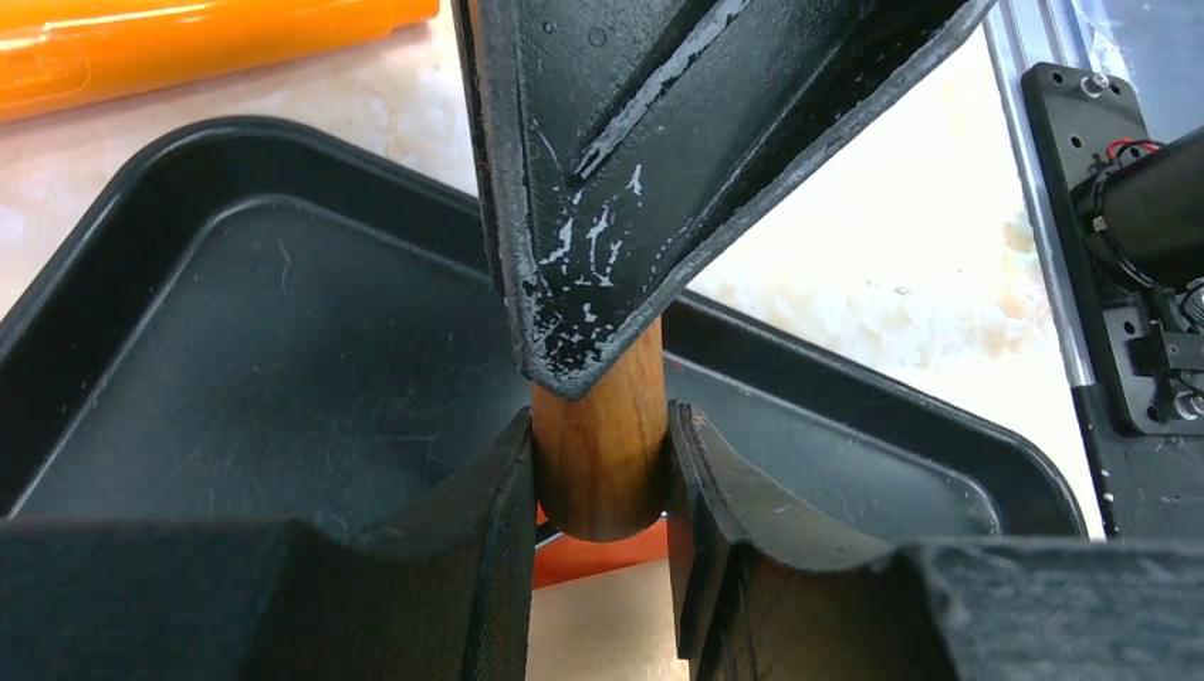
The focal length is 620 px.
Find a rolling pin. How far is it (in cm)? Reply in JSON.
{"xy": [599, 433], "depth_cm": 11.6}
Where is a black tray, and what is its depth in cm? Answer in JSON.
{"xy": [257, 362], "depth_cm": 18.7}
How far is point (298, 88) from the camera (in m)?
0.218
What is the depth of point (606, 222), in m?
0.088
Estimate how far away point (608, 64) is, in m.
0.078
